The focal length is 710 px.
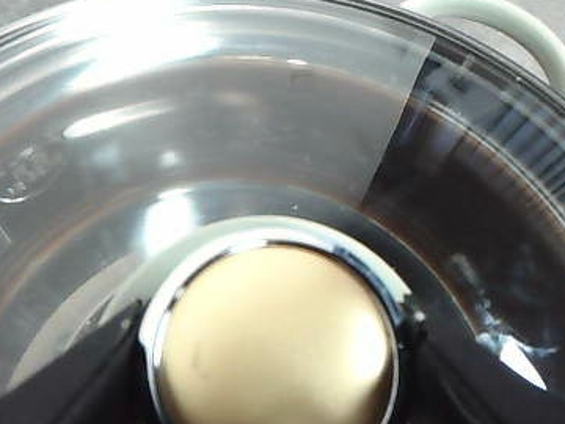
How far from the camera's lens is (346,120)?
22.6 centimetres

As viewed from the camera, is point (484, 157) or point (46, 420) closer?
point (46, 420)

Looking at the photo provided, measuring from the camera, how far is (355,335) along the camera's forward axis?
115mm

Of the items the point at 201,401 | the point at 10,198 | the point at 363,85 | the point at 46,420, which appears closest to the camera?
the point at 46,420

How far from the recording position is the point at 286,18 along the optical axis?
219mm

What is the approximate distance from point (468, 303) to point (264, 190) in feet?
0.246

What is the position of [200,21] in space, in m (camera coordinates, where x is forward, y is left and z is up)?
(0.216, 0.025, 0.059)

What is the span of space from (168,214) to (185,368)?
0.377ft

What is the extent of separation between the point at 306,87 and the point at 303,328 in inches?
4.82

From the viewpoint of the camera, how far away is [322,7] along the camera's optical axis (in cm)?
21.9

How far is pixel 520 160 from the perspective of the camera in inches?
8.35

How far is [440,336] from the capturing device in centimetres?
11.4

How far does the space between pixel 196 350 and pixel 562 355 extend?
0.452 ft

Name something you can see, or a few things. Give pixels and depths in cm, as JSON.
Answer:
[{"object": "lid", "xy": [233, 115], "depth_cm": 22.4}]

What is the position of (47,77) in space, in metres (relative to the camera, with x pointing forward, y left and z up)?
(0.203, 0.067, 0.039)

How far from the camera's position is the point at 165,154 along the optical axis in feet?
0.727

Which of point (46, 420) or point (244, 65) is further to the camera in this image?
point (244, 65)

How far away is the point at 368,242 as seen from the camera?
0.776 feet
